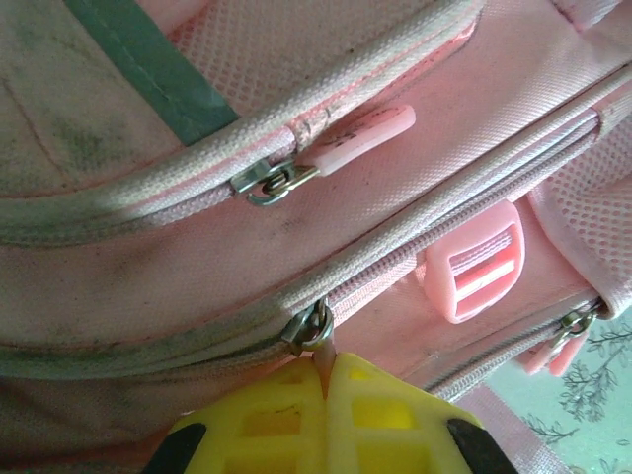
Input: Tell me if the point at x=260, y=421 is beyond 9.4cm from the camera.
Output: No
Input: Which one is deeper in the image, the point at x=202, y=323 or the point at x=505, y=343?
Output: The point at x=505, y=343
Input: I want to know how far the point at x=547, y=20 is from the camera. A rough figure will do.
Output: Approx. 10cm
